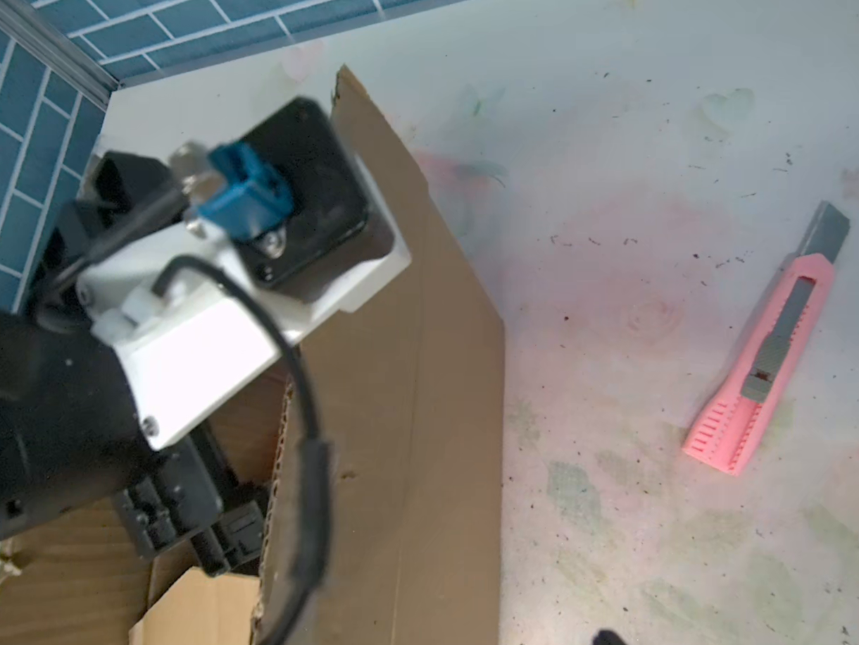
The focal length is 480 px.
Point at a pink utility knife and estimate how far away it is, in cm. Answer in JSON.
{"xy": [726, 432], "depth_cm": 29.9}
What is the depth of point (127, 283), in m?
0.137
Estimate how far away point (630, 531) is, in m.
0.312
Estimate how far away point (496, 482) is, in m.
0.333
